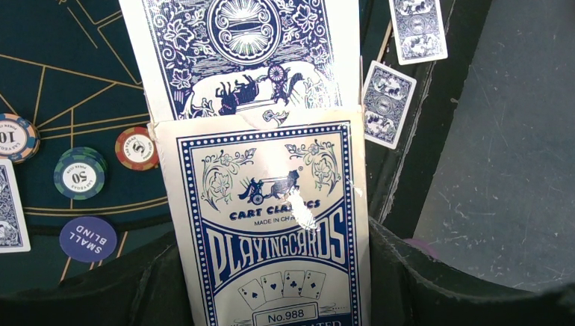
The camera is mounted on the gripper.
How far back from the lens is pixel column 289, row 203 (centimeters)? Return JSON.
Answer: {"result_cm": 10.4}
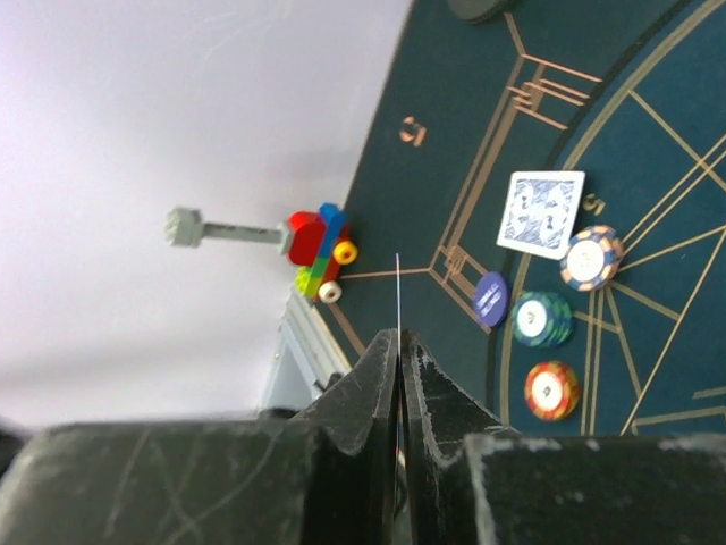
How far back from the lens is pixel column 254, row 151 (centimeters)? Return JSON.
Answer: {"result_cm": 65.9}
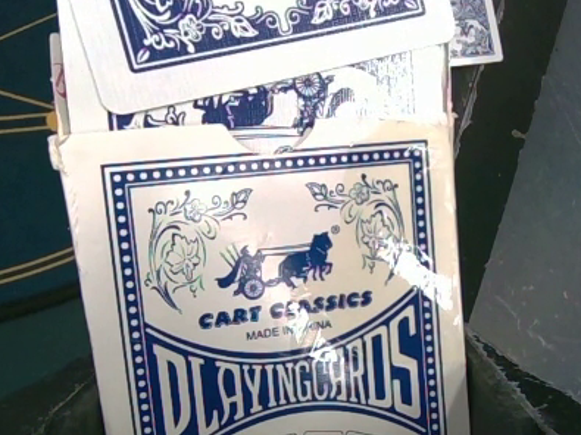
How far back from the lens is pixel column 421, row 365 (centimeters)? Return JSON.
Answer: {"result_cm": 11.1}
